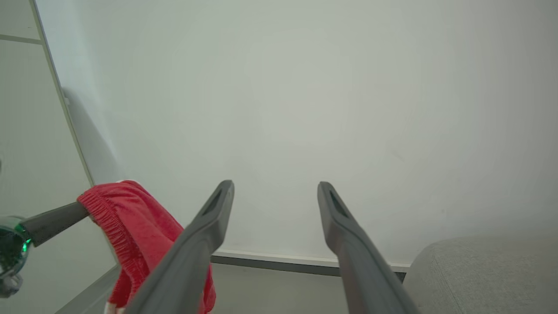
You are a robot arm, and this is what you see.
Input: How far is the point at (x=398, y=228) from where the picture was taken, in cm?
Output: Roughly 63.3 cm from the viewpoint.
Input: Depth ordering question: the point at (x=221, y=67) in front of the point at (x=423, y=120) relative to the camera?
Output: no
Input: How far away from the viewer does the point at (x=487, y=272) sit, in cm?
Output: Around 28.5 cm.
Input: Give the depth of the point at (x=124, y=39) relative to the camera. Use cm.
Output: About 67.4 cm.
